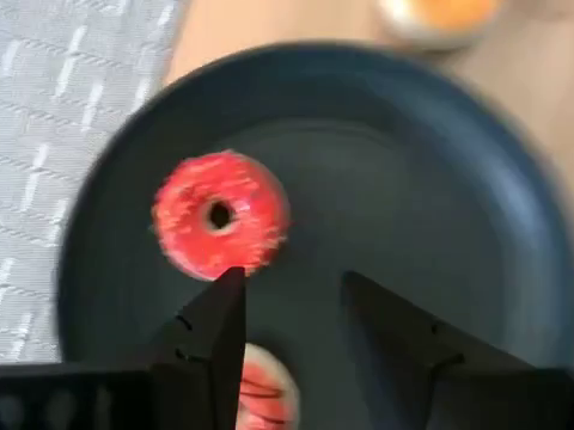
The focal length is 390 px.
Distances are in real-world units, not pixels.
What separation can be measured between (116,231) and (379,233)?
0.121 m

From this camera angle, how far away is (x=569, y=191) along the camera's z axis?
192 mm

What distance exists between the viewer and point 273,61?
16.6 centimetres

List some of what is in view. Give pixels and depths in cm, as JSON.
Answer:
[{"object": "black plate", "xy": [499, 203], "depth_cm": 17.2}, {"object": "red donut", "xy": [221, 215], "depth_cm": 16.7}, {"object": "paler small donut", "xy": [260, 384], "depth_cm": 16.1}]

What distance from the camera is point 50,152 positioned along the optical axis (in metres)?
0.183

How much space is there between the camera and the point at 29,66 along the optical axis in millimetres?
185

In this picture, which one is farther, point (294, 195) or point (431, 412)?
point (294, 195)

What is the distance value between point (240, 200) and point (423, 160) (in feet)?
0.281

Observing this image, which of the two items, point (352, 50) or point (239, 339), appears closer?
point (239, 339)

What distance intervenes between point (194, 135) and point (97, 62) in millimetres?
64

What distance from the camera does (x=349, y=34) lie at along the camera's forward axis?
0.630ft

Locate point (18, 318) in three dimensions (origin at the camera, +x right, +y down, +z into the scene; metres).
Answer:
(-0.131, 0.050, 0.179)

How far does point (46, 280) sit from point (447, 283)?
0.625 feet

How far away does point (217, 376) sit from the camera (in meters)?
0.062

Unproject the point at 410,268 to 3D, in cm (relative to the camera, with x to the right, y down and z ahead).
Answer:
(5.7, 2.5, 18.2)

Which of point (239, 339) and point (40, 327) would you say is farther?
point (40, 327)

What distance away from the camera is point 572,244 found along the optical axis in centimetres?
16.3

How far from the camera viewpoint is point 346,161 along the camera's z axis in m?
0.183
